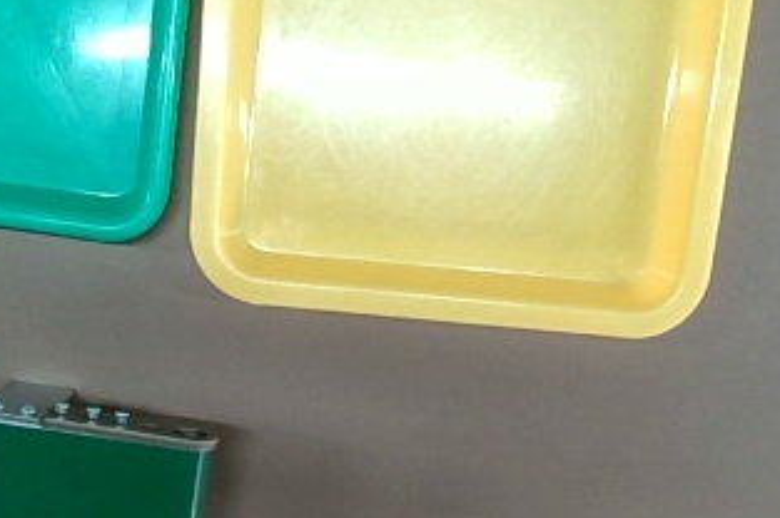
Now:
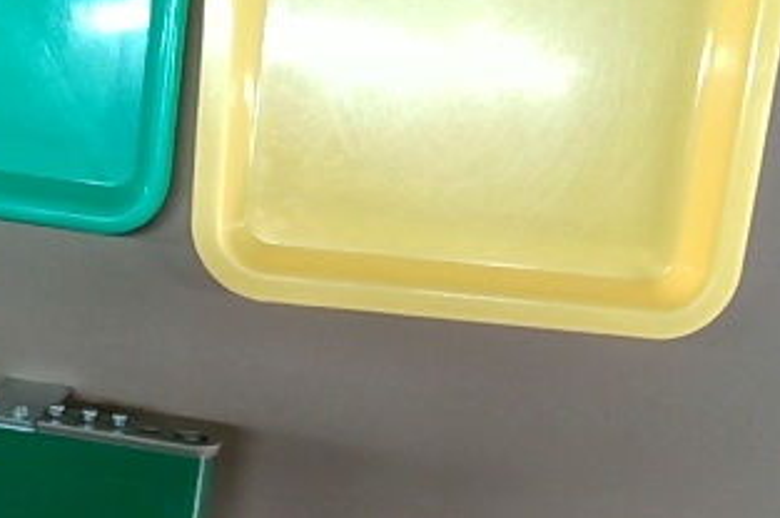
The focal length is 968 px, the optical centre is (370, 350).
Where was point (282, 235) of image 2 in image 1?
[276, 242]
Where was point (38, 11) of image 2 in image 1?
[45, 33]
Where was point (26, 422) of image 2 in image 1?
[33, 419]
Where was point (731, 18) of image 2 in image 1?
[696, 36]
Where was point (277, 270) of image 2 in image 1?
[271, 275]
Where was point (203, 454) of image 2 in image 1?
[201, 448]
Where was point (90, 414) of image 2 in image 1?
[94, 412]
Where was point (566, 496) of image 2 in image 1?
[549, 491]
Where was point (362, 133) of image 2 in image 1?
[351, 145]
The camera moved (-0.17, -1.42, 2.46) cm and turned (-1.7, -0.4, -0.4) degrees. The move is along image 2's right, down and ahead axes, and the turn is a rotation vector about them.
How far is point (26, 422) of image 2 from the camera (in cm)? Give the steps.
In image 1: (33, 419)
Lens distortion: small
Without the rotation = (33, 419) rotated by (1.7, 0.4, 0.4) degrees = (41, 388)
Disparity in y = 388 - 422 = -34 px
Pixels from centre = 388 - 350 = 38 px
Depth = (focal length · move down - pixels from centre · move ahead) / disparity = (968 · (-1.42) - 38 · 2.46) / (-34) = (-1374.56 - 93.48) / (-34) = -1468.04 / (-34) = 43.2 cm
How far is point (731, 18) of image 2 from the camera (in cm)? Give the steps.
In image 1: (696, 36)
Lens distortion: small
Without the rotation = (696, 36) rotated by (1.7, 0.4, 0.4) degrees = (709, 5)
Disparity in x = 709 - 731 = -22 px
Pixels from centre = 709 - 370 = 339 px
Depth = (focal length · move right - pixels from centre · move ahead) / disparity = (968 · (-0.17) - 339 · 2.46) / (-22) = (-164.56 - 833.94) / (-22) = -998.5 / (-22) = 45.4 cm
